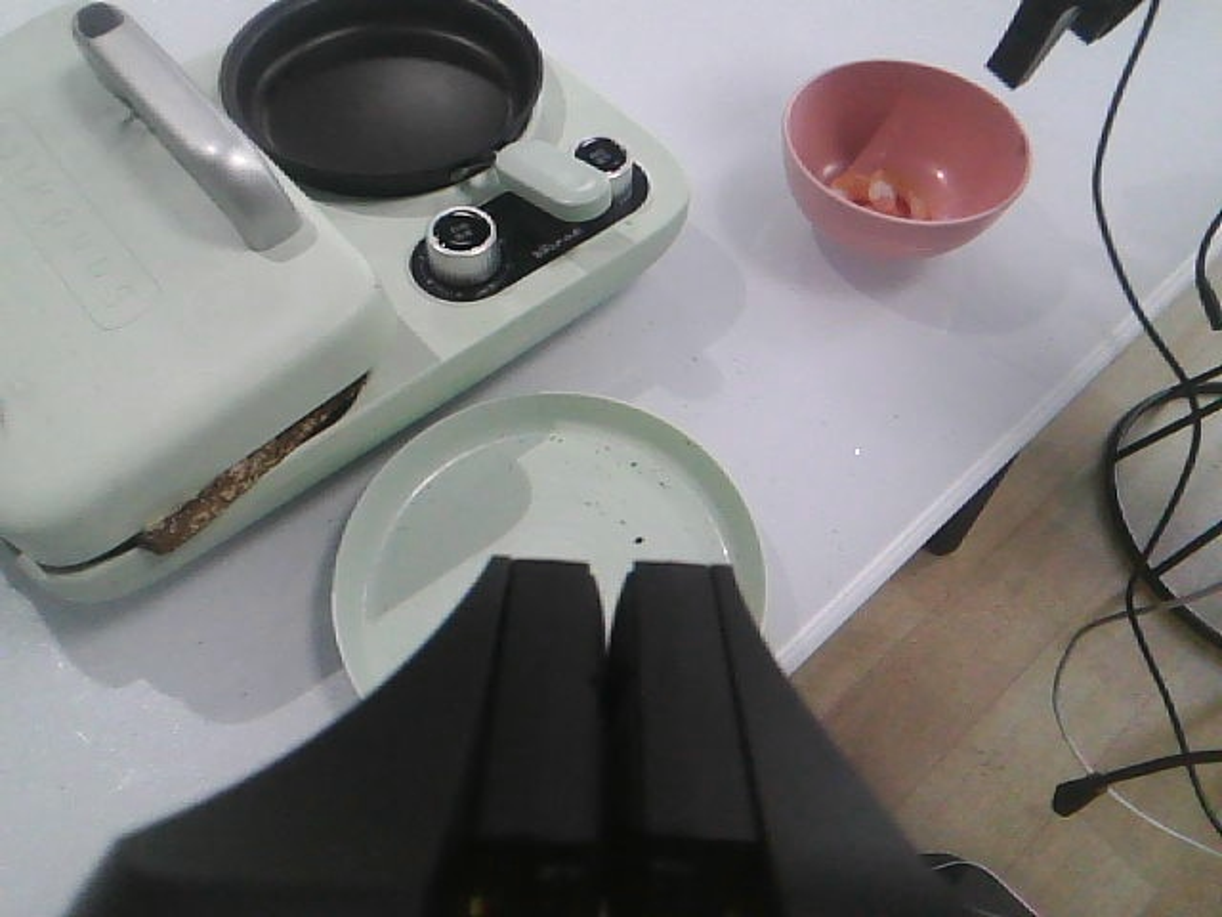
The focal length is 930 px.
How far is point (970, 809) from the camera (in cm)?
114.7
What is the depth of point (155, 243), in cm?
37.2
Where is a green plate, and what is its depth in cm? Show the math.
Pixel: (556, 478)
Opposite edges: (334, 567), (731, 481)
Size in pixels = √((731 - 334)² + (567 - 481)²) = 406 px
Real size ≈ 18.1 cm
Distance = focal length · real size / size in pixels = 930 · 18.1 / 406 = 41.5 cm
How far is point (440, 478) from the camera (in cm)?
44.1
